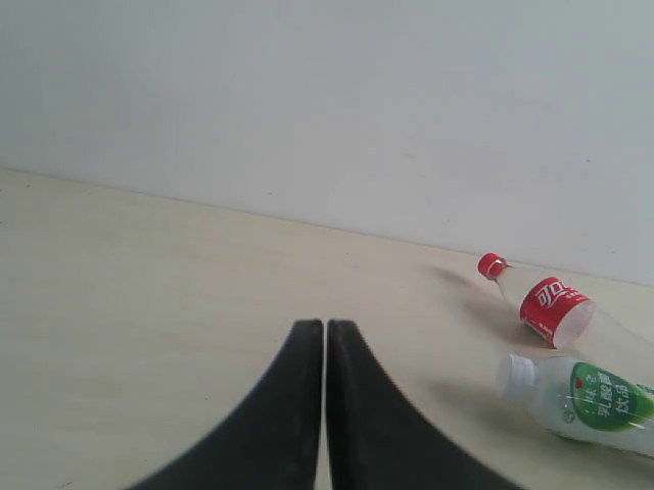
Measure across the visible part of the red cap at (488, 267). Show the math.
Real size ≈ 3.1 cm
Endpoints: (482, 274), (500, 256)
Size in the image = √((500 − 482)² + (274 − 256)²) = 25 px
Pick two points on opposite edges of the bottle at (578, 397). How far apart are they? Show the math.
Real size ≈ 5.7 cm
Endpoints: (570, 437), (586, 363)
Size in the image = √((586 − 570)² + (437 − 363)²) = 76 px
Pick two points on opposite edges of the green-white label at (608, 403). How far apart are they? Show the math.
Real size ≈ 4.3 cm
Endpoints: (598, 429), (619, 377)
Size in the image = √((619 − 598)² + (429 − 377)²) = 56 px
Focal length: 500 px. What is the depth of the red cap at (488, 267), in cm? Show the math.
Depth = focal length × real size ÷ size in the image = 500 × 3.1 ÷ 25 = 62.0 cm
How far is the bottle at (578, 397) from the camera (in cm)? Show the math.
Depth = focal length × real size ÷ size in the image = 500 × 5.7 ÷ 76 = 37.5 cm
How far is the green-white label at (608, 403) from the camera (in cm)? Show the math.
Depth = focal length × real size ÷ size in the image = 500 × 4.3 ÷ 56 = 38.4 cm
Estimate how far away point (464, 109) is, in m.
0.633
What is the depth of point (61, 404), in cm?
35.3
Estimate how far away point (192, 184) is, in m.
0.673
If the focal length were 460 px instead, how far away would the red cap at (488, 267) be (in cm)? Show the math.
Depth = focal length × real size ÷ size in the image = 460 × 3.1 ÷ 25 = 57.0 cm
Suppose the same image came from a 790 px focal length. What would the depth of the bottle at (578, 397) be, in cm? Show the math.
Depth = focal length × real size ÷ size in the image = 790 × 5.7 ÷ 76 = 59.2 cm
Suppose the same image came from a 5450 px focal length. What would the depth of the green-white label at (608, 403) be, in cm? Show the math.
Depth = focal length × real size ÷ size in the image = 5450 × 4.3 ÷ 56 = 418.5 cm
